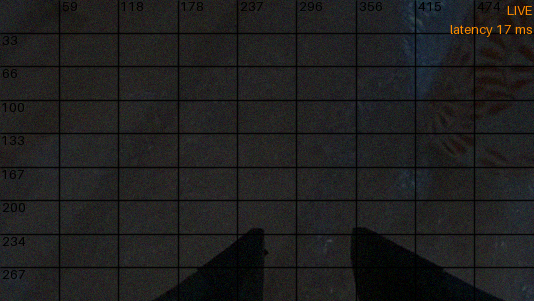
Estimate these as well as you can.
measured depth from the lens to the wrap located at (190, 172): 20 cm.
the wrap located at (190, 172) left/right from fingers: Left: 5 cm.
